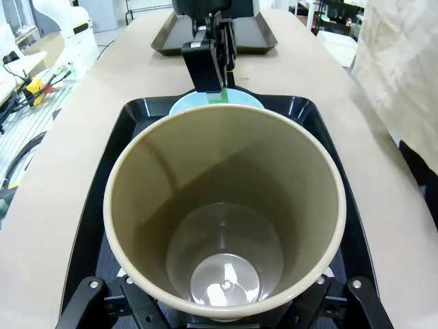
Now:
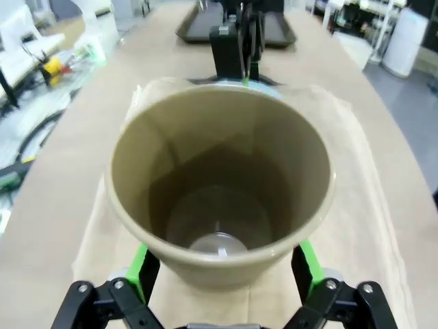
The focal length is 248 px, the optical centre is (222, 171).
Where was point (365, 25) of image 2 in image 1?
[350, 21]
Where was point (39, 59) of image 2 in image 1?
[23, 79]
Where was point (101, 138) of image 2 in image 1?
[79, 164]
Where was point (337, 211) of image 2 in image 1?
hidden
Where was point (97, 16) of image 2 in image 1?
[75, 32]
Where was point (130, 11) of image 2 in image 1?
[114, 23]
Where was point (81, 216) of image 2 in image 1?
[62, 248]
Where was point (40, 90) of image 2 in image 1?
[24, 112]
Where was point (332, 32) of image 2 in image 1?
[316, 32]
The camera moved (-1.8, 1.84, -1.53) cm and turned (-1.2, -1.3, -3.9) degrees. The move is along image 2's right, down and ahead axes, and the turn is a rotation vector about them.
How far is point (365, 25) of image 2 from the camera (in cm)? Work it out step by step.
Match in image 1: (350, 21)
Lens distortion: too large to triangulate
Depth ≈ 225.8 cm
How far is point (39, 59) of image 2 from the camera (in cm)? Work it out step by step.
Match in image 1: (23, 79)
Lens distortion: too large to triangulate
Depth ≈ 76.9 cm
